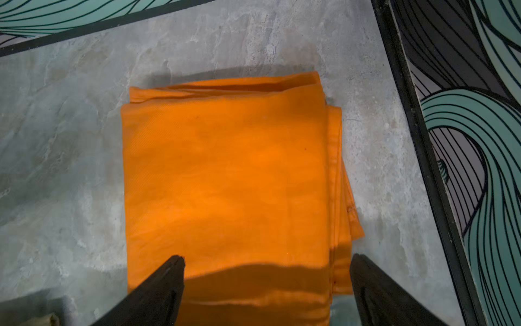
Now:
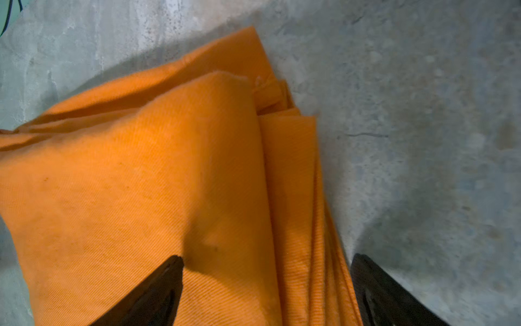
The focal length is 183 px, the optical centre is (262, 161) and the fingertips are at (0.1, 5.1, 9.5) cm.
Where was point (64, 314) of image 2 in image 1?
[174, 210]
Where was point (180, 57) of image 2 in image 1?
[274, 75]
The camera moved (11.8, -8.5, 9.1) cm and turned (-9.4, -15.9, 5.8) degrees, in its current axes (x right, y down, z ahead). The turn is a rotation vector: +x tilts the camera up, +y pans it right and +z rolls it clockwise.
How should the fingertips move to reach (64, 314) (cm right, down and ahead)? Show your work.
In image 1: (174, 210)
Lens distortion: small
With the camera's turn undone = (174, 210) rotated by (9.4, 15.9, -5.8) degrees = (235, 181)
Shift in x = 235 - 64 = 171 px
Pixels from centre = 235 - 262 = -27 px
Depth = (focal length * move right - pixels from centre * move ahead) / shift = (183 * 11.8 - (-27) * 9.1) / 171 = (2159.4 - (-245.7)) / 171 = 2405.1 / 171 = 14.1 cm
Right of the camera ≈ -15.3 cm
Down from the camera ≈ 11.0 cm
From the fingertips = (right, down, depth) - fingertips = (-15.3, 11.0, 14.1) - (0.1, 5.1, 9.5) = (-15.4, 5.9, 4.6) cm
Is that point where the fingertips would close? no
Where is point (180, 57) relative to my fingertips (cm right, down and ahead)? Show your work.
In image 1: (274, 75)
Lens distortion: small
With the camera's turn undone = (274, 75) rotated by (9.4, 15.9, -5.8) degrees = (319, 25)
Shift in x = 319 - 180 = 139 px
Pixels from centre = 319 - 262 = 57 px
Depth = (focal length * move right - pixels from centre * move ahead) / shift = (183 * 11.8 - 57 * 9.1) / 139 = (2159.4 - 518.7) / 139 = 1640.7 / 139 = 11.8 cm
Right of the camera ≈ -5.3 cm
Down from the camera ≈ -6.3 cm
From the fingertips = (right, down, depth) - fingertips = (-5.3, -6.3, 11.8) - (0.1, 5.1, 9.5) = (-5.4, -11.4, 2.3) cm
Is that point where the fingertips would close? no
